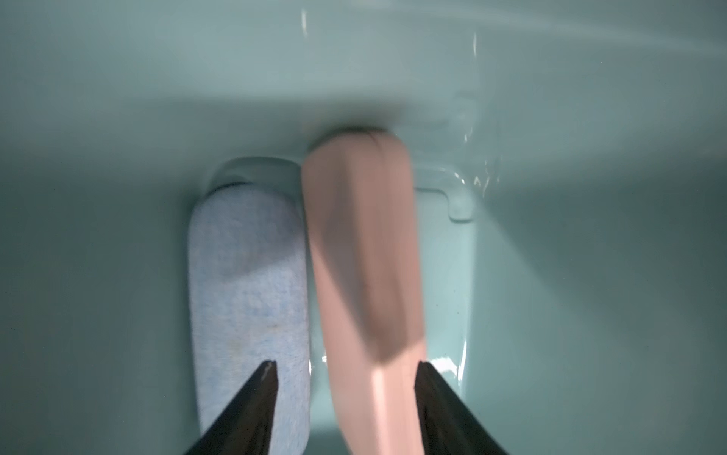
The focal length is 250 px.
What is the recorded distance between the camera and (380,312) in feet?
0.347

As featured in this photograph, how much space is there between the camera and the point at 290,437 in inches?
5.71

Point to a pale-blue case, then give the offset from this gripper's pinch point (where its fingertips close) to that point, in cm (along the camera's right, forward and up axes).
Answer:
(247, 296), offset (-5.2, 3.3, 1.8)

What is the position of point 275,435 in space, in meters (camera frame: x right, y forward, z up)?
(-0.041, 0.140, -0.107)

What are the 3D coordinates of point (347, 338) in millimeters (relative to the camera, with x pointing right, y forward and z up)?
(-1, 122, -49)

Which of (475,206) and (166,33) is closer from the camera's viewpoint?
(166,33)

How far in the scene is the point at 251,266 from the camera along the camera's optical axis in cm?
12.7

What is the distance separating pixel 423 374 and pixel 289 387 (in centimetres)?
8.7

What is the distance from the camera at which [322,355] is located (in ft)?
0.568

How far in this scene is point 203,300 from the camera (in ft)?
0.413

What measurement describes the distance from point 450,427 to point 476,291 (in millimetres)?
135

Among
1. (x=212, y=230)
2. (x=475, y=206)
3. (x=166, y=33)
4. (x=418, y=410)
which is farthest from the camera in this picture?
(x=475, y=206)

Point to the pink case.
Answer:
(362, 255)

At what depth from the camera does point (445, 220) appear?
0.579ft

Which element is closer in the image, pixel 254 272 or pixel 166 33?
pixel 166 33

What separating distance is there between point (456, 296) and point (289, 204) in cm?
13.4

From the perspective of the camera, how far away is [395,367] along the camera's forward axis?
0.108 meters

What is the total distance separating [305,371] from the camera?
0.147m

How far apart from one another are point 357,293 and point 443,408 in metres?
0.049
